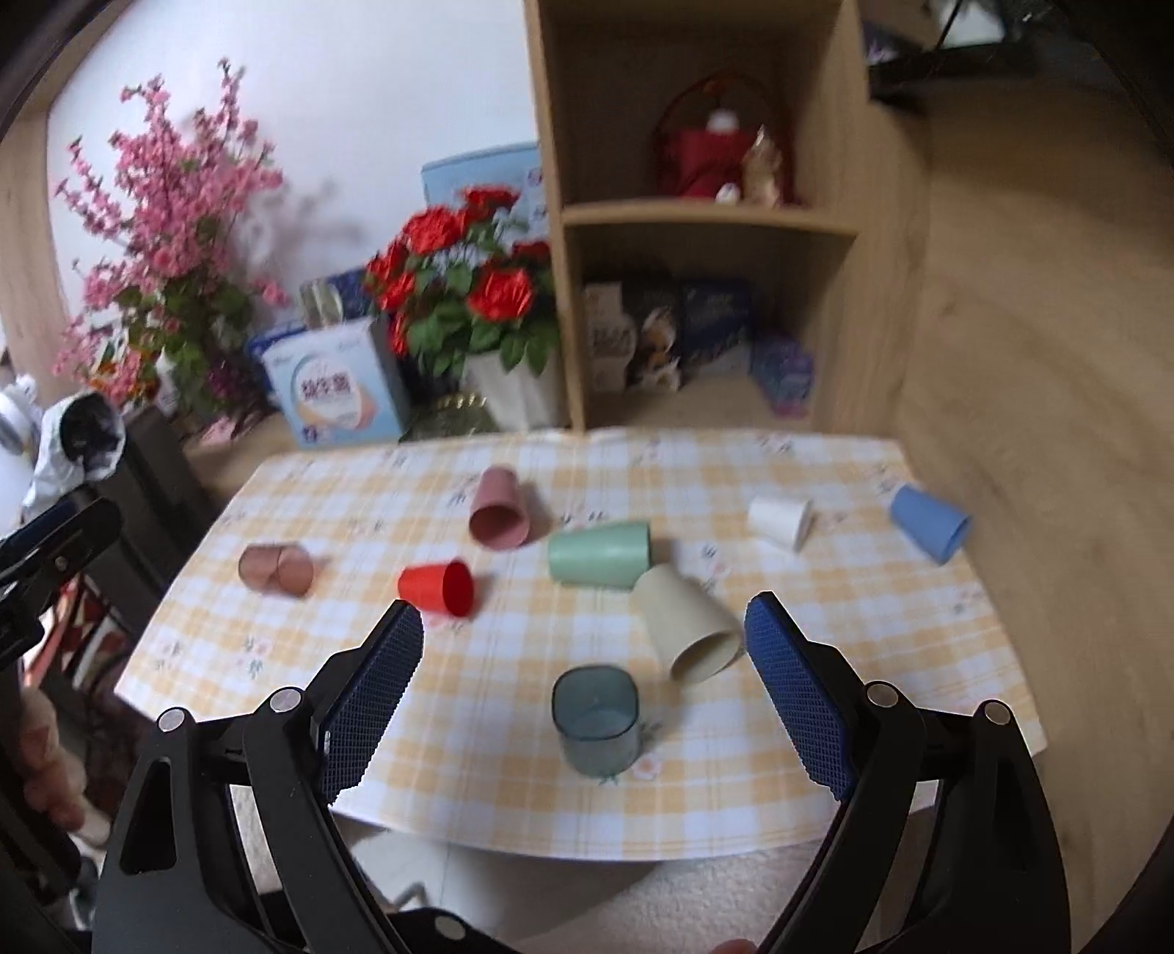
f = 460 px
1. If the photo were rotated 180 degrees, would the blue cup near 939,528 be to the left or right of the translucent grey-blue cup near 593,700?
left
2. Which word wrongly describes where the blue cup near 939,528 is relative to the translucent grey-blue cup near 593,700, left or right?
left
